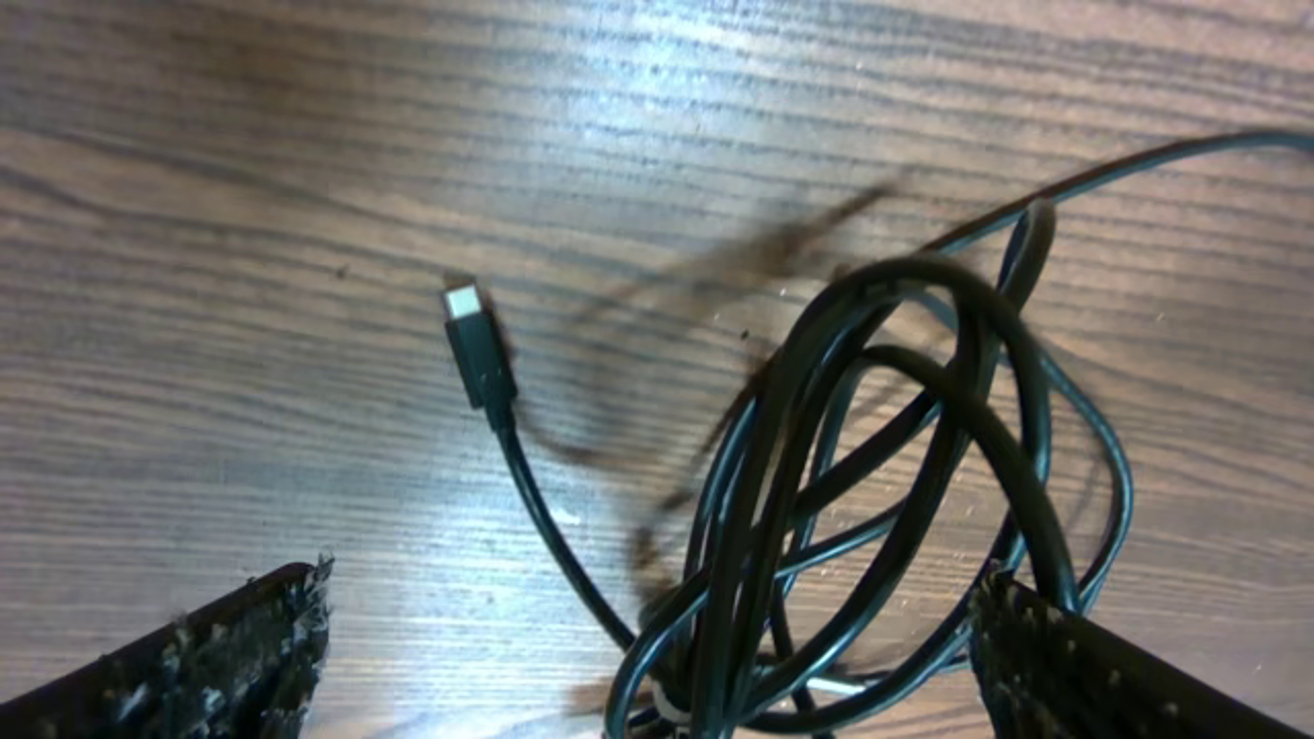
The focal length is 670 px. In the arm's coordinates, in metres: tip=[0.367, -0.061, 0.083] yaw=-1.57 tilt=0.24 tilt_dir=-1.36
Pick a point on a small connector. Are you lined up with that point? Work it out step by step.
Small connector: pixel (473, 325)
Where the gripper would land: (575, 363)
Error right in the image ≈ -0.025 m
Error up in the image ≈ 0.014 m
Image right, in the arm's axes = (cos(yaw), sin(yaw)) = (cos(-1.57), sin(-1.57)) = (0.001, -1.000)
Image up, in the arm's axes = (-sin(yaw), cos(yaw)) = (1.000, 0.001)
Move = error right * image right + error up * image up = -0.025 * (0.001, -1.000) + 0.014 * (1.000, 0.001) = (0.014, 0.025) m
Target = tip + move = (0.367, -0.061) + (0.014, 0.025) = (0.381, -0.036) m
Length of the move = sqrt(0.014^2 + 0.025^2) = 0.029 m
Lined up (within 0.02 m)? 0.029 >= 0.02, so no
